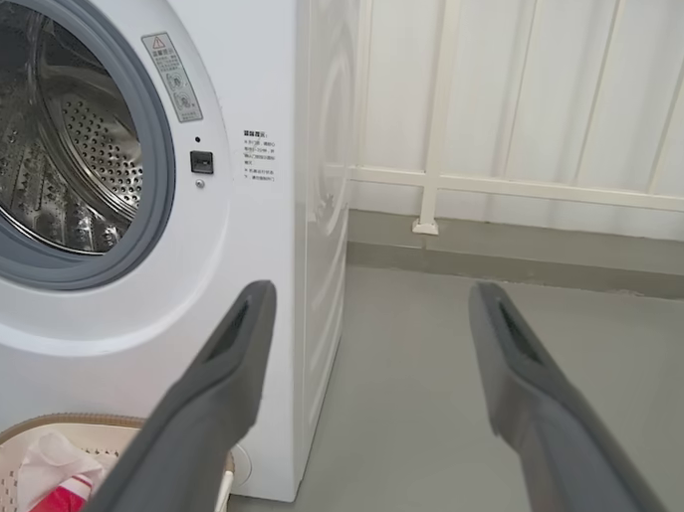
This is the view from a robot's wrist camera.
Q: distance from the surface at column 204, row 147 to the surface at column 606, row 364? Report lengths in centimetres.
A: Straight line: 93.0 cm.
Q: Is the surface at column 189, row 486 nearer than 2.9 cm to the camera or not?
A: no
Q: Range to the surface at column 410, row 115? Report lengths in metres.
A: Somewhere near 1.426 m.
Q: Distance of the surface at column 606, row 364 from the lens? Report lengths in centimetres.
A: It's about 100.7 cm away.
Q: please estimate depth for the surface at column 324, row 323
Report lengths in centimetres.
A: About 76.4 cm from the camera.
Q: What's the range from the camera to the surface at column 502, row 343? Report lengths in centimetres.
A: It's roughly 8.7 cm from the lens.
